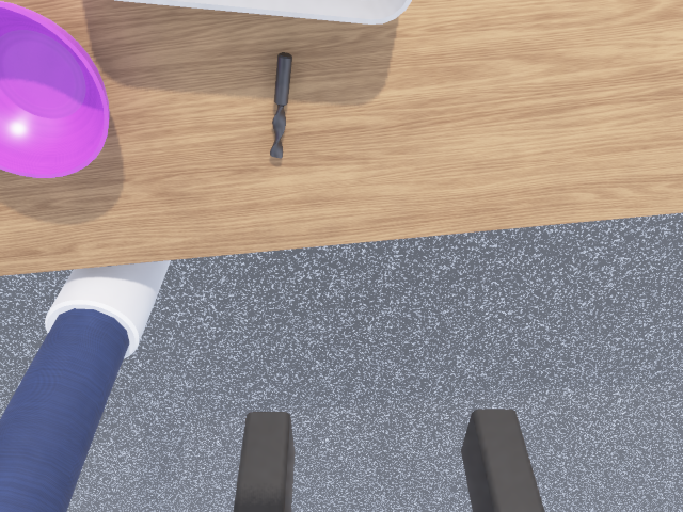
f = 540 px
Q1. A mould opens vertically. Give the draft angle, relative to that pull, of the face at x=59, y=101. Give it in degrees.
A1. Approximately 89°

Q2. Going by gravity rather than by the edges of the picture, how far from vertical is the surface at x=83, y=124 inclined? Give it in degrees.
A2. Approximately 44°

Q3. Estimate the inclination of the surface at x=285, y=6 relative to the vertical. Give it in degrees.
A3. Approximately 1°

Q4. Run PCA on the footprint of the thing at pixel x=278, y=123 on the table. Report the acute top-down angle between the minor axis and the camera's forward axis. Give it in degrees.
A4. Approximately 81°

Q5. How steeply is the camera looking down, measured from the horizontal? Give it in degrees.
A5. Approximately 51°

